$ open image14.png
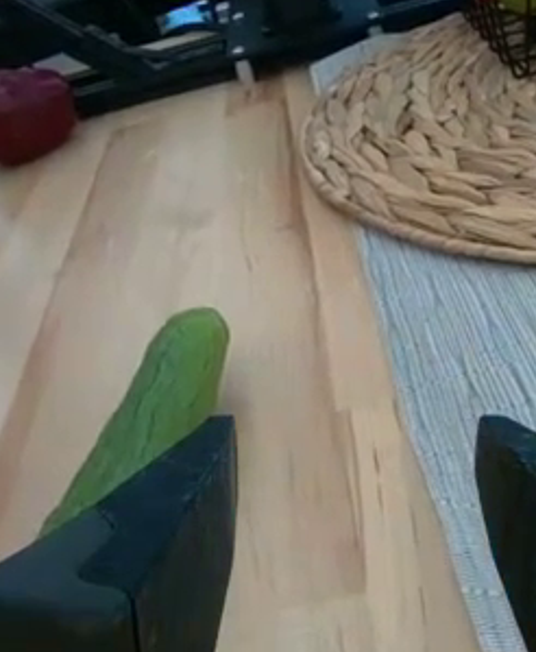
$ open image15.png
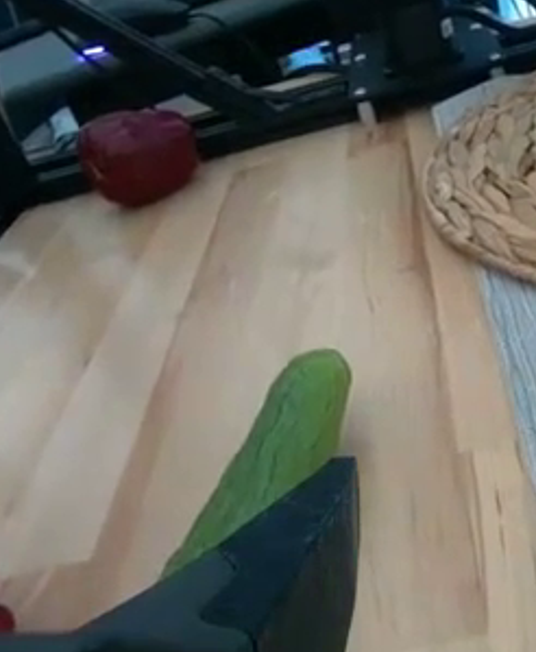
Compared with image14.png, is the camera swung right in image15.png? no
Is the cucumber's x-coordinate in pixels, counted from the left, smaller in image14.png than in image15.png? yes
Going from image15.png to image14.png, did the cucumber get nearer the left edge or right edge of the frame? left edge
